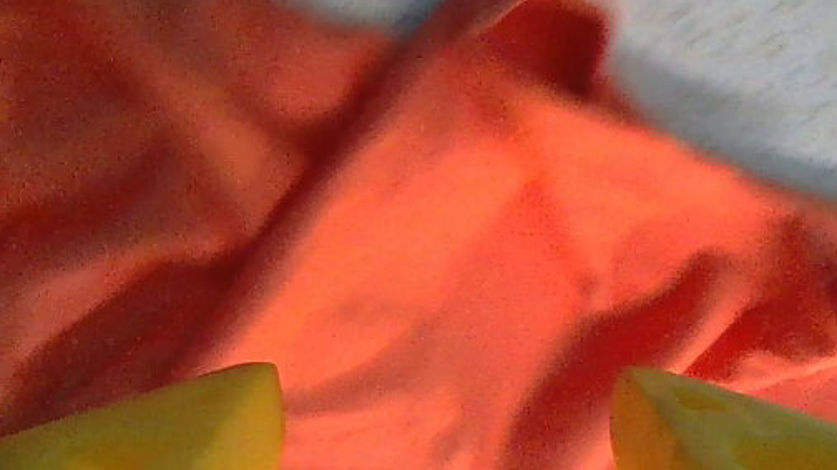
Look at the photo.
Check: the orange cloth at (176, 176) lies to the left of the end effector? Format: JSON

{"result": true}

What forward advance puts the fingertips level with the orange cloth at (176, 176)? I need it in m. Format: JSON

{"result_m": 0.033}

